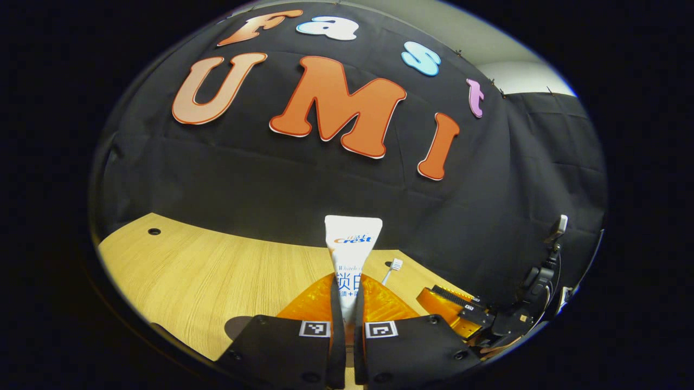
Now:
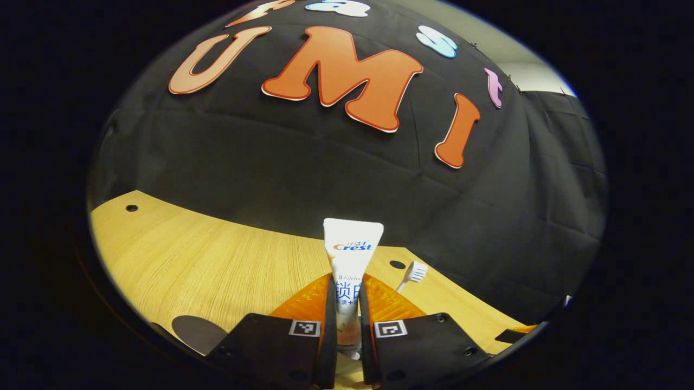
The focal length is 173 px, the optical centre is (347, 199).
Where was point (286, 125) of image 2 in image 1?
[293, 157]
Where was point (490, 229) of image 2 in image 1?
[473, 230]
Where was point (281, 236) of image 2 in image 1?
[293, 247]
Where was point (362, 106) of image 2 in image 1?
[355, 138]
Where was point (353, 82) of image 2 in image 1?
[346, 116]
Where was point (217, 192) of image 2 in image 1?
[236, 213]
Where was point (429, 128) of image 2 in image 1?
[412, 149]
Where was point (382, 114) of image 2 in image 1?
[371, 143]
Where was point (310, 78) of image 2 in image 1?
[310, 115]
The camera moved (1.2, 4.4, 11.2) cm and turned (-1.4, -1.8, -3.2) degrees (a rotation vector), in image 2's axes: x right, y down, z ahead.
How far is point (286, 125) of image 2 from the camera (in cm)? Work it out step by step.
In image 1: (293, 157)
Lens distortion: too large to triangulate
Estimated depth ≈ 36.1 cm
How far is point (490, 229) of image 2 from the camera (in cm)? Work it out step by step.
In image 1: (473, 230)
Lens distortion: too large to triangulate
Estimated depth ≈ 57.9 cm
